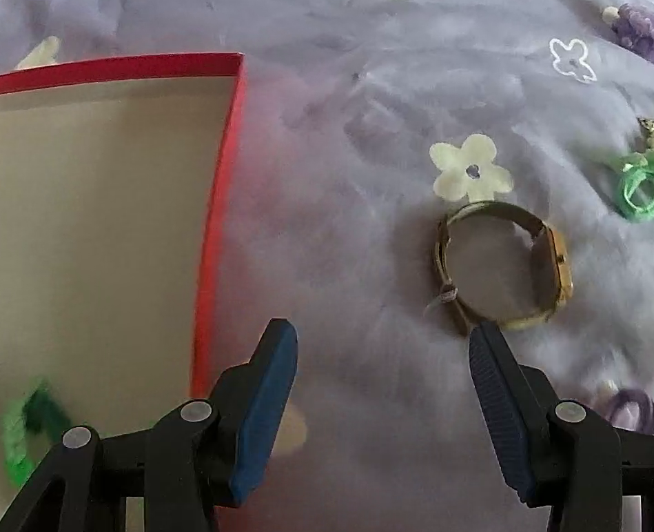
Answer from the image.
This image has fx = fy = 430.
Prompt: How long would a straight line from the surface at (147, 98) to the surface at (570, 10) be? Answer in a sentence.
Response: I get 33.9 cm.

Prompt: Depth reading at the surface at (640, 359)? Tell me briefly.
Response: Around 16.1 cm.

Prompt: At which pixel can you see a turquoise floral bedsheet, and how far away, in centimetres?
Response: The camera can't see the turquoise floral bedsheet from here.

